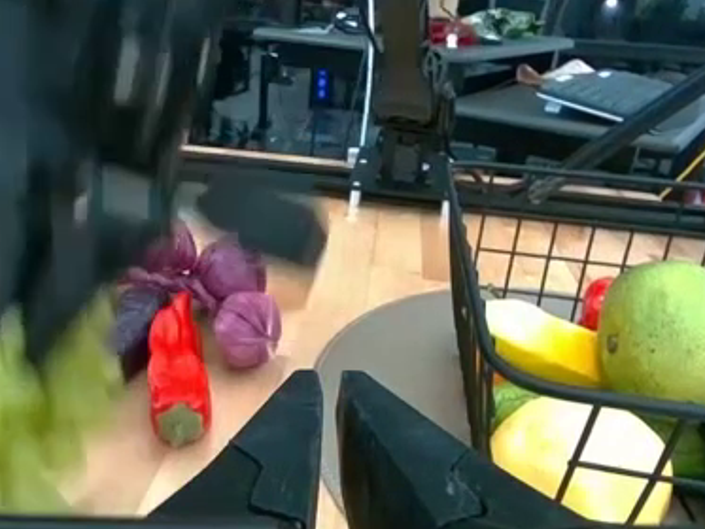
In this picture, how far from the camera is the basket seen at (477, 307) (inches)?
about 11.3 in
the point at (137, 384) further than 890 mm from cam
no
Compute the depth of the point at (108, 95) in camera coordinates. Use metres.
about 0.200 m
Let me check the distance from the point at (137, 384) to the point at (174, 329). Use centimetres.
about 4.4 cm
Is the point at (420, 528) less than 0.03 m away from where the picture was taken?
no
